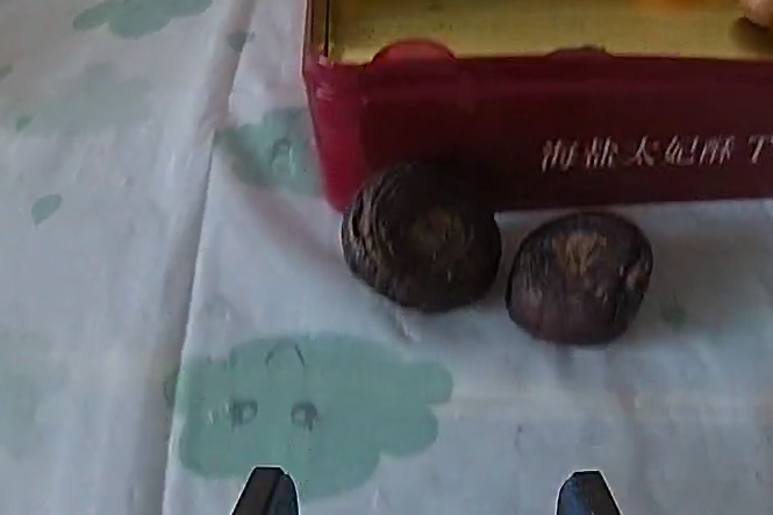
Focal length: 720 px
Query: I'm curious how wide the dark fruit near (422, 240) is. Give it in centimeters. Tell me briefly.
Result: Probably around 3.8 cm.
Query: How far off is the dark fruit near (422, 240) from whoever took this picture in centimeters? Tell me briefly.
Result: Somewhere near 16.6 cm.
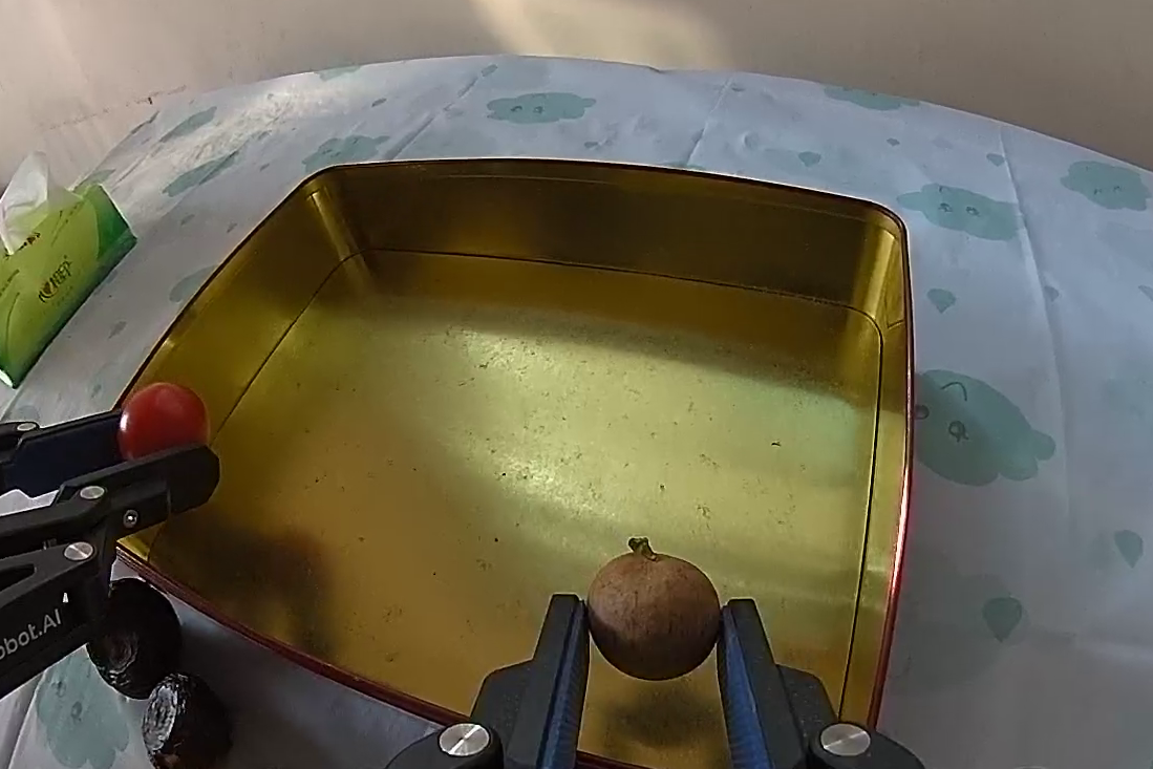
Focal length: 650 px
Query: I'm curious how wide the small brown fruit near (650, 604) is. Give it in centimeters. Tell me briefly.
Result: Probably around 2.5 cm.
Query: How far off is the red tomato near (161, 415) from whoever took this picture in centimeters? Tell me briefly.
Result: Somewhere near 14.8 cm.
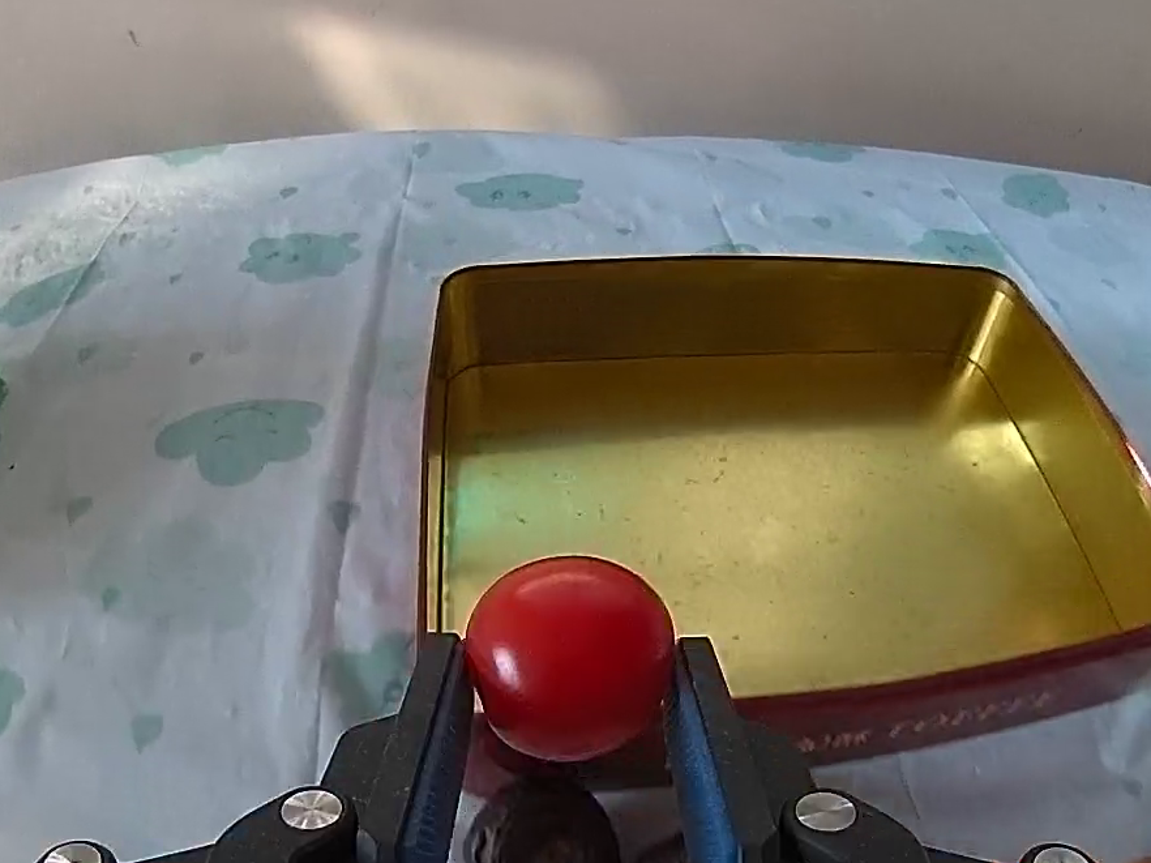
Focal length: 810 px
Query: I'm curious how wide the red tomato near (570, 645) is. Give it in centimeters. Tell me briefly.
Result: Probably around 2.9 cm.
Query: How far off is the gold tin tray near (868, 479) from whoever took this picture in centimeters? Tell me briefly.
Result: Somewhere near 28.6 cm.
